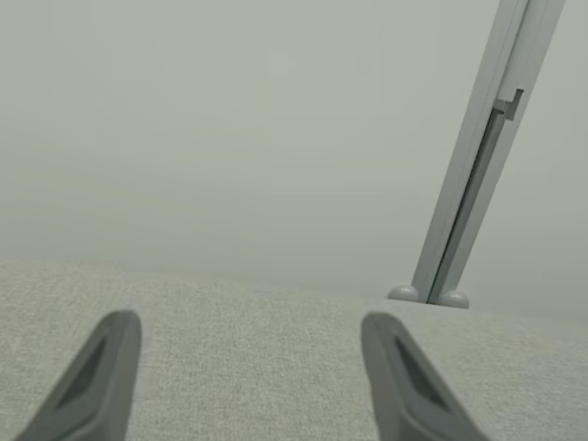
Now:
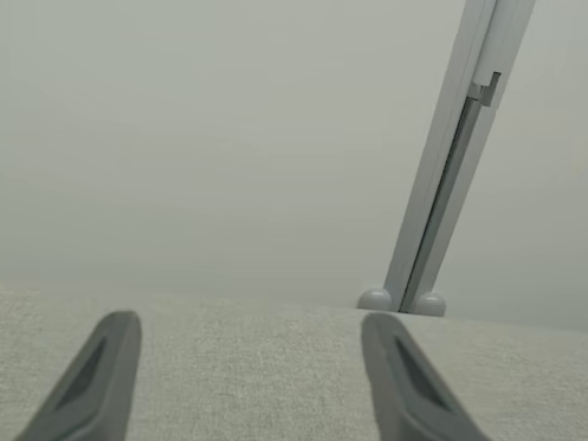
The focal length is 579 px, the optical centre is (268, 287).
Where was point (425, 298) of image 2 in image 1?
[450, 295]
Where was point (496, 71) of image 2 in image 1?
[519, 88]
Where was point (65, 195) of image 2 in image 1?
[127, 194]
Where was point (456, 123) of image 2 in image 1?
[481, 134]
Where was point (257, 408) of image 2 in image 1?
[307, 368]
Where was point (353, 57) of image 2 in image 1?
[388, 74]
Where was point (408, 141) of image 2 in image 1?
[437, 149]
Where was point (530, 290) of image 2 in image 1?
[549, 289]
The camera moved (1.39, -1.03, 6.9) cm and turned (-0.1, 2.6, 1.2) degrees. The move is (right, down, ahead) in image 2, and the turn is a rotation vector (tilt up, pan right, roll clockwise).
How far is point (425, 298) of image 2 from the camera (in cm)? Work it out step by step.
In image 1: (450, 295)
Lens distortion: small
Corrected for the turn = (450, 295) rotated by (0.1, -2.6, -1.2) degrees = (422, 290)
Shift in y = 290 - 298 = -8 px, too small to triangulate
Depth by eye: about 72.1 cm
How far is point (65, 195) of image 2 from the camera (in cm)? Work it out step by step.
In image 1: (127, 194)
Lens distortion: small
Corrected for the turn = (127, 194) rotated by (0.1, -2.6, -1.2) degrees = (97, 195)
Shift in x = 97 - 65 = 32 px
Pixels from centre = 97 - 268 = -171 px
Depth = (focal length * move right - pixels from centre * move ahead) / shift = (579 * 1.39 - (-171) * 6.9) / 32 = (804.81 - (-1179.9)) / 32 = 1984.71 / 32 = 62.0 cm
